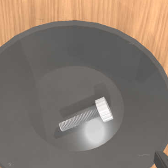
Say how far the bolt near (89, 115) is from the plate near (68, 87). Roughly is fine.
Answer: 3 cm
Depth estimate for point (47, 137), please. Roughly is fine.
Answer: 15 cm
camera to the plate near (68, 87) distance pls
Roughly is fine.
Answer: 14 cm
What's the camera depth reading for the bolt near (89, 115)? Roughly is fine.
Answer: 13 cm
